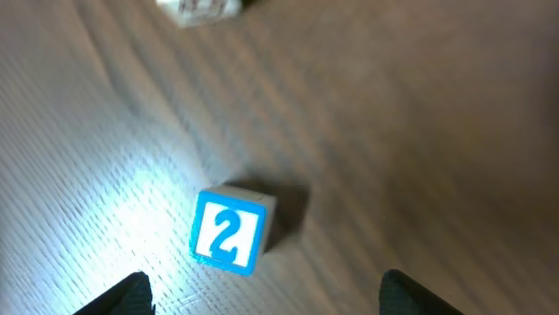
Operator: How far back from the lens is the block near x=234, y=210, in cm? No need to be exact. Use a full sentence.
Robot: The z-distance from the camera to the block near x=234, y=210 is 14 centimeters.
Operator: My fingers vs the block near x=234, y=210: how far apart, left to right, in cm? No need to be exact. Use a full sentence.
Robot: The left-right offset of the block near x=234, y=210 with respect to the end effector is 1 centimeter left.
